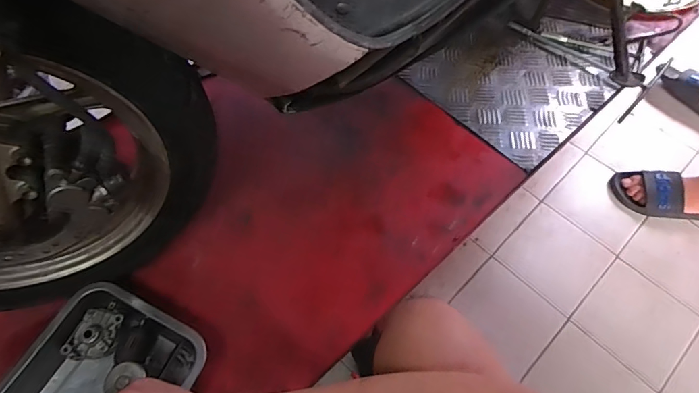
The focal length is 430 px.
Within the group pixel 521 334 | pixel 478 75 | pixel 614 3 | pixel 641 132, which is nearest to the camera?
pixel 614 3

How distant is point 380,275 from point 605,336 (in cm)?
57.3

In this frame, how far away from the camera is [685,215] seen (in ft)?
3.213

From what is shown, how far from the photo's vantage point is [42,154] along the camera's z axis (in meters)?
0.381

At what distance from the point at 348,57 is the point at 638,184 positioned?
939mm

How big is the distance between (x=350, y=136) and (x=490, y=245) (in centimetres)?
45.2

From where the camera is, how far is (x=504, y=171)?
27.81 inches

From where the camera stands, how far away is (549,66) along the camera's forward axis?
2.681 ft

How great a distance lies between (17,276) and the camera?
0.557m

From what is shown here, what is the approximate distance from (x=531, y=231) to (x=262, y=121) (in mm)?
663

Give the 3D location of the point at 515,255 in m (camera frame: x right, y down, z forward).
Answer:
(0.378, 0.134, 0.981)

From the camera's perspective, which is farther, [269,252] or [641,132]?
[641,132]

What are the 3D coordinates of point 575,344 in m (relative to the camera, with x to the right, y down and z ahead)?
(0.464, 0.304, 0.886)

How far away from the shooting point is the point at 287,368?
1.871 ft

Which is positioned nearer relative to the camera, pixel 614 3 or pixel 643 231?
pixel 614 3

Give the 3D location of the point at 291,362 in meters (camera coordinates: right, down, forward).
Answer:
(-0.078, 0.221, 0.575)

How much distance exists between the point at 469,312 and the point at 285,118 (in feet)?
1.850

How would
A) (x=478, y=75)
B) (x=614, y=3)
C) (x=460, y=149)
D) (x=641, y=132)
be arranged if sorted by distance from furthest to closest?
(x=641, y=132) > (x=478, y=75) > (x=460, y=149) > (x=614, y=3)

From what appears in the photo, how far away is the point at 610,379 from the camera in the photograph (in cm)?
84.9

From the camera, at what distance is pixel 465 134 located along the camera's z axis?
29.55 inches

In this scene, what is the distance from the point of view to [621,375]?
855 mm

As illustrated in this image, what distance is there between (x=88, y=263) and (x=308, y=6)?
0.487 meters

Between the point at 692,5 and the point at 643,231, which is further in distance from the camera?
the point at 643,231
